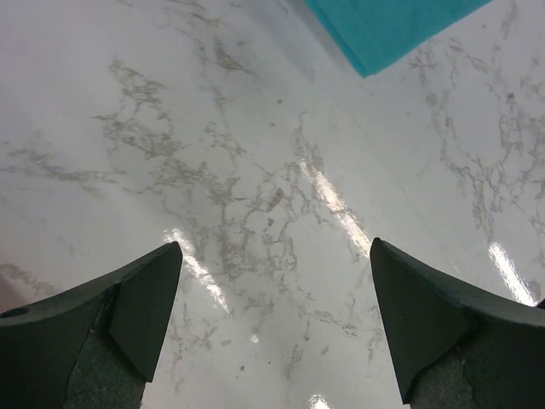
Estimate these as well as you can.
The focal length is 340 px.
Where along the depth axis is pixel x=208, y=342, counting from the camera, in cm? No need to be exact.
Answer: Approx. 33 centimeters.
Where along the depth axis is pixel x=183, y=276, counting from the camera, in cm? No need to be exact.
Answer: Approx. 31 centimeters.
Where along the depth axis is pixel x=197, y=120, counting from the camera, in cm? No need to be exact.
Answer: Approx. 30 centimeters.
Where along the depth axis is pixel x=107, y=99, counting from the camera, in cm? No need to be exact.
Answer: Approx. 29 centimeters.
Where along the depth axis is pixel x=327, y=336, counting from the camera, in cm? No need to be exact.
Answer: Approx. 35 centimeters.
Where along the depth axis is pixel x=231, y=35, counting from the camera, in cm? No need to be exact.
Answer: Approx. 30 centimeters.
